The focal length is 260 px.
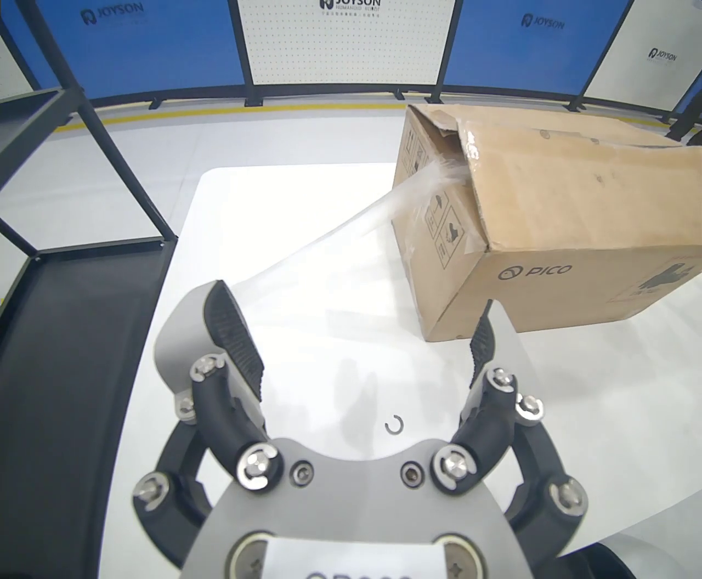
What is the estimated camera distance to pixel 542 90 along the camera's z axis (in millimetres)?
2165

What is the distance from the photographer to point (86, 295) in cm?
54.3

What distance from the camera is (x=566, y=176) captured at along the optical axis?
20.4cm

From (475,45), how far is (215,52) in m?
1.872

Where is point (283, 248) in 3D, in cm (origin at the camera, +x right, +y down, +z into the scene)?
(-10.5, -6.2, 38.3)

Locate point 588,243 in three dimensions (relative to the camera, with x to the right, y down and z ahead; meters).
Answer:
(0.170, -0.034, 0.183)

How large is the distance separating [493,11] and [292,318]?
263.4 centimetres

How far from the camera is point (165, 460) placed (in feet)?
0.233

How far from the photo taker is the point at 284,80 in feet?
6.093

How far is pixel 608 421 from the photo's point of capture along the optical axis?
26.7cm

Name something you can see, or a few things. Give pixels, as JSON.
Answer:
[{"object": "small metal clip ring", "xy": [393, 426]}]

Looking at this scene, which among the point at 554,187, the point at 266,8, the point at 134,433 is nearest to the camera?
the point at 554,187

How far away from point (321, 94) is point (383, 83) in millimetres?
495

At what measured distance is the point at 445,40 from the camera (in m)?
1.793

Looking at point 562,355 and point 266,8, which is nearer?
point 562,355

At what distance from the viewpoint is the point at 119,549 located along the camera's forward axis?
19.4 centimetres

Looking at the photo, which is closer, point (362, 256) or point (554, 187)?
point (554, 187)

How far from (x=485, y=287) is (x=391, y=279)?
0.157 metres
